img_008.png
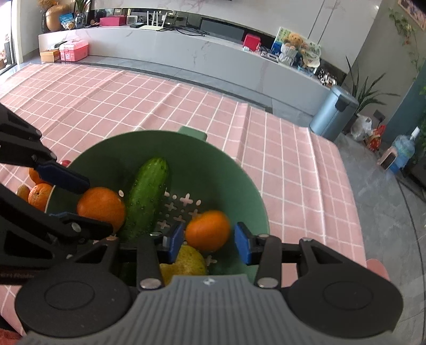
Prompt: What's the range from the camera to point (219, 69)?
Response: roughly 141.6 centimetres

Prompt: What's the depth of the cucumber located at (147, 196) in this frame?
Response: roughly 18.6 centimetres

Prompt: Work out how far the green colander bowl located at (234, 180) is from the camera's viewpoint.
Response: roughly 20.4 centimetres

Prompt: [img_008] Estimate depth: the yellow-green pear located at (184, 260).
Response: roughly 14.8 centimetres

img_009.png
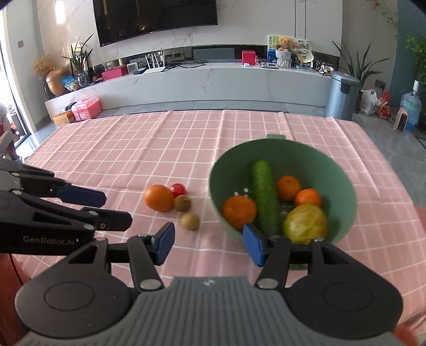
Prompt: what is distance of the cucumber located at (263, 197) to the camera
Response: roughly 25.7 centimetres

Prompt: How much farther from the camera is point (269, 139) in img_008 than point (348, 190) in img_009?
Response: 16.7 centimetres

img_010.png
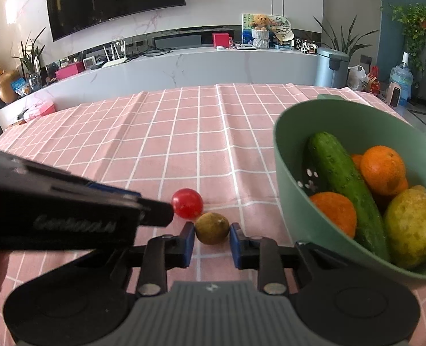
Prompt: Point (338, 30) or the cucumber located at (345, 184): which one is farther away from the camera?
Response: point (338, 30)

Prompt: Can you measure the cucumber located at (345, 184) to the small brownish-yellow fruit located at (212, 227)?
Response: roughly 10.7 centimetres

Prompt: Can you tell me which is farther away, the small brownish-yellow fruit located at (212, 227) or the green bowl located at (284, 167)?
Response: the small brownish-yellow fruit

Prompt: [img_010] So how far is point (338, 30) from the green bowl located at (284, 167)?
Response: roughly 216.9 centimetres

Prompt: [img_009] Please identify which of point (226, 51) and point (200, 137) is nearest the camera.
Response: point (200, 137)

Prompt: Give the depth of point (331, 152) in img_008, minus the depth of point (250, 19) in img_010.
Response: -94.6 centimetres

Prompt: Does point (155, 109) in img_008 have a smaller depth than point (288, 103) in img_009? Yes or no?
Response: yes

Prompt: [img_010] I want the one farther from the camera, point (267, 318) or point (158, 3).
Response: point (158, 3)

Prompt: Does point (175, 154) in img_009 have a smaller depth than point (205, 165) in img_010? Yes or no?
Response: no

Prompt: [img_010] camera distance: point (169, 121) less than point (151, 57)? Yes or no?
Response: yes

